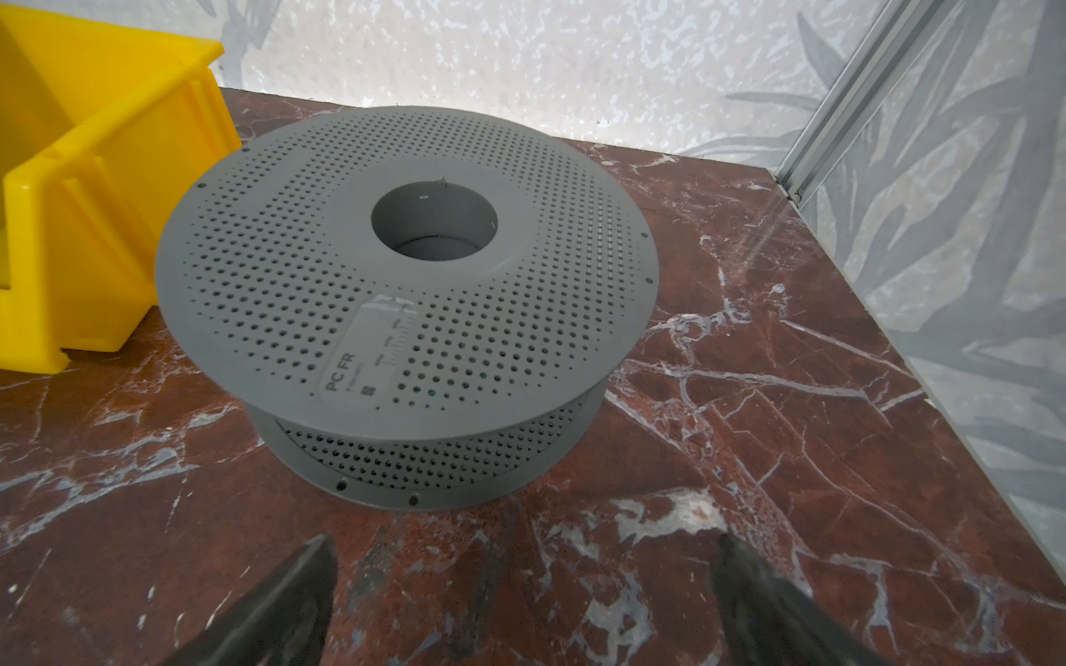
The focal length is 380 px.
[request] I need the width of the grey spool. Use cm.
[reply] ~21.0 cm.
